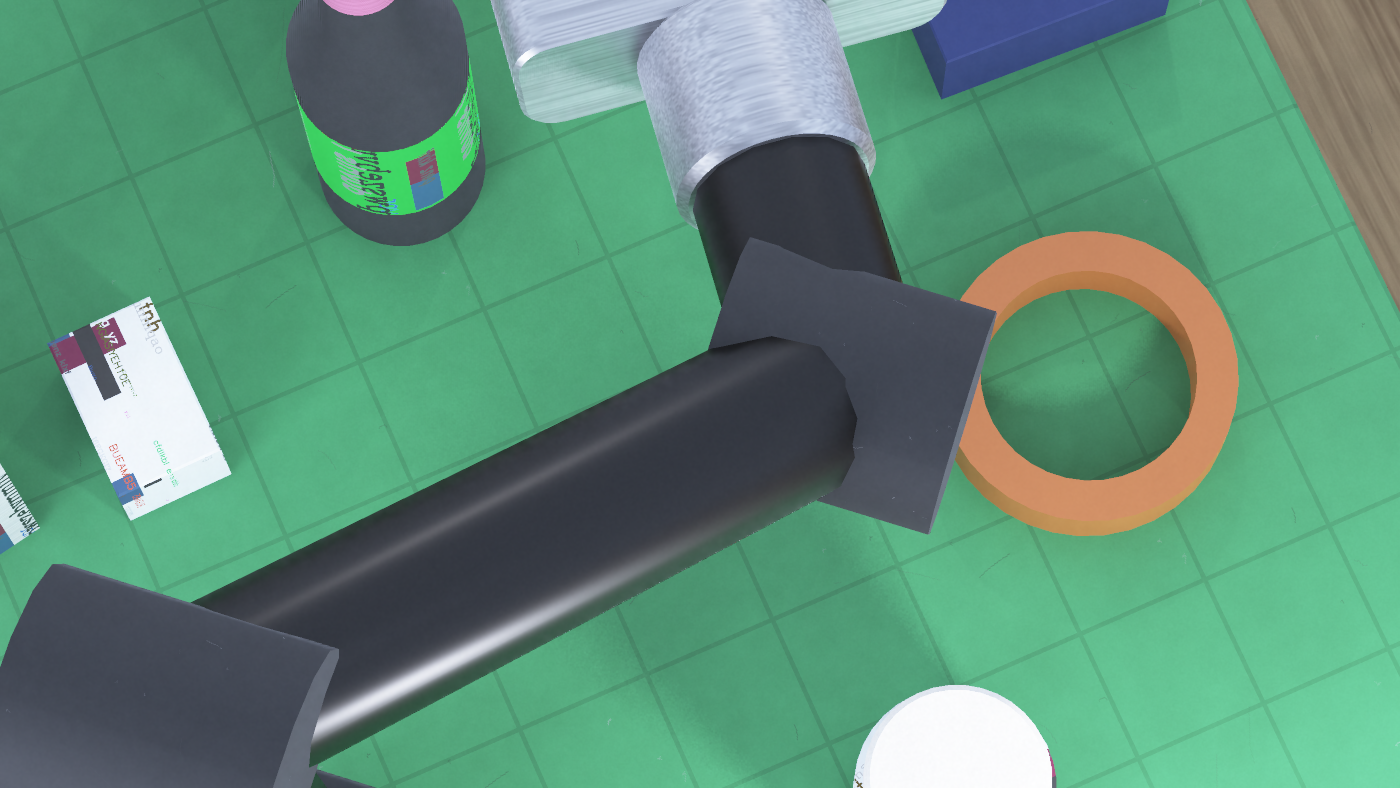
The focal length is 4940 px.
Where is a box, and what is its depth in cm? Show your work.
Pixel: (139, 408)
Opposite edges: (98, 320), (180, 497)
Span in pixels = √((180 − 98)² + (497 − 320)²) = 195 px
Physical span ≈ 6.9 cm
Distance from the camera = focal length × physical span ÷ span in pixels = 4940 × 6.9 ÷ 195 = 174.8 cm
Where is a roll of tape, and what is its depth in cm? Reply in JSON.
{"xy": [1198, 347], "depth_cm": 173.5}
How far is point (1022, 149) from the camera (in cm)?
177.8
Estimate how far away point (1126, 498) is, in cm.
172.2
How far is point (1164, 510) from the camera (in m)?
1.738
